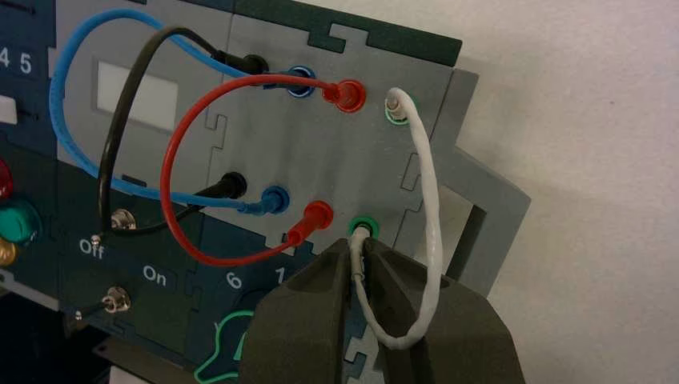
Question: Could you check which is nearer to the camera, pixel (90, 90) or pixel (299, 97)?
Answer: Should be pixel (299, 97).

Question: what is distance of pixel (337, 185) to the camera
Answer: Approximately 16.1cm.

Question: How much greater is the camera distance to pixel (576, 155) than to pixel (398, 365)?
Answer: About 10.9cm further away.

Question: Which is farther away in this picture, pixel (208, 297) or pixel (631, 362)?
Answer: That's pixel (631, 362).

Question: need distance pixel (337, 185) to pixel (631, 362)
Answer: About 24.4cm apart.

Question: Give the 3D distance separating pixel (398, 365) and pixel (299, 97).
Answer: Roughly 11.5cm in a straight line.

Question: In three-dimensional space, how far apart are pixel (90, 90) and pixel (576, 155)?
Answer: Around 28.7cm.

